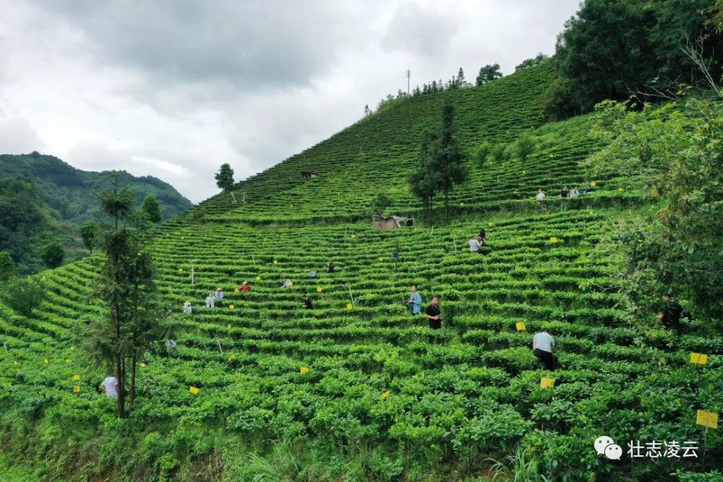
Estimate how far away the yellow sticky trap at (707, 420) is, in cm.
608.6
